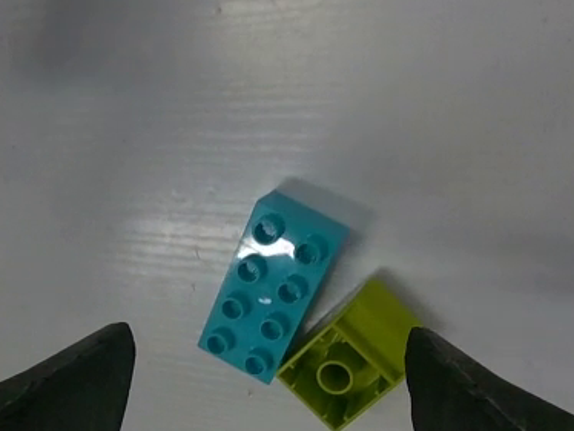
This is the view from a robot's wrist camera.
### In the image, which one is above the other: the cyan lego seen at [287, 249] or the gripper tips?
The cyan lego seen at [287, 249] appears above the gripper tips in the image.

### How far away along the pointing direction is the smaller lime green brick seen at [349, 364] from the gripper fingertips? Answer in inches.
Around 1 in forward.

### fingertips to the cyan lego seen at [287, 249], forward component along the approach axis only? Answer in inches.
About 2 in along the axis.

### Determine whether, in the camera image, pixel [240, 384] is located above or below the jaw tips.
Pixel [240, 384] appears below the jaw tips in the camera image.

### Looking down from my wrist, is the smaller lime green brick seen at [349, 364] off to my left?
No.

